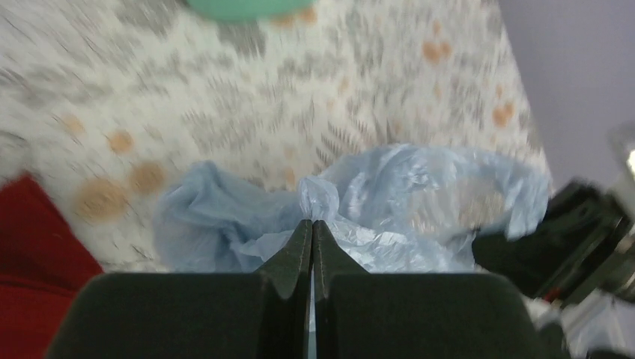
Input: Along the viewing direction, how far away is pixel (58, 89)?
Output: 270 millimetres.
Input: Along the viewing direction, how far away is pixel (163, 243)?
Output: 271 millimetres.
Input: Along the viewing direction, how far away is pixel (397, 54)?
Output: 476 millimetres.
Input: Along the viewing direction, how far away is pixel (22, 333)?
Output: 197 millimetres.
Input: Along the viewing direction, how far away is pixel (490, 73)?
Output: 585 millimetres.
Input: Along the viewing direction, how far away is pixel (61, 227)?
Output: 242 millimetres.
